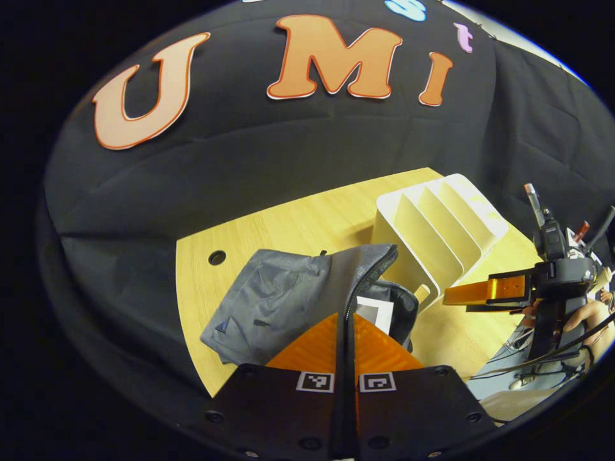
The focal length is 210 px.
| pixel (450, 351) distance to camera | 286 mm |
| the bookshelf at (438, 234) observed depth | 368 mm |
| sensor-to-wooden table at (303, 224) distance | 632 mm |
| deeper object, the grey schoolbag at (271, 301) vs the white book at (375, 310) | The grey schoolbag |
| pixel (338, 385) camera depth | 61 mm |
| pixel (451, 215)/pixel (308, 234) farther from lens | Pixel (308, 234) |
